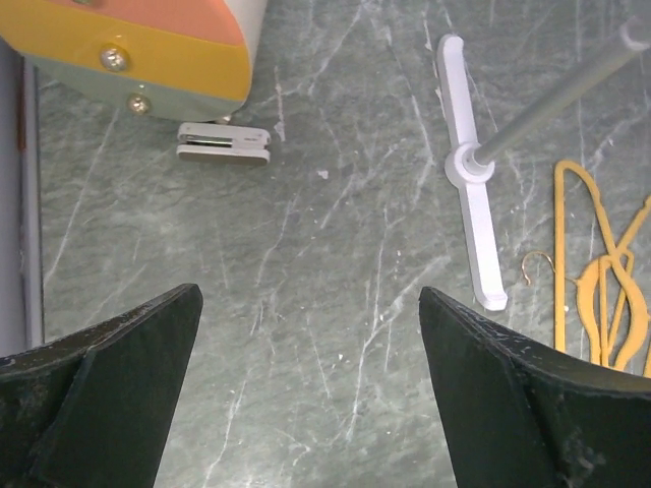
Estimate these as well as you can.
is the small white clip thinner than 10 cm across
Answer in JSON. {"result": true}
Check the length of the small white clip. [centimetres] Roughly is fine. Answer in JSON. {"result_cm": 10}
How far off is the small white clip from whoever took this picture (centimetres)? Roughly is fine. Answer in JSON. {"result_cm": 46}
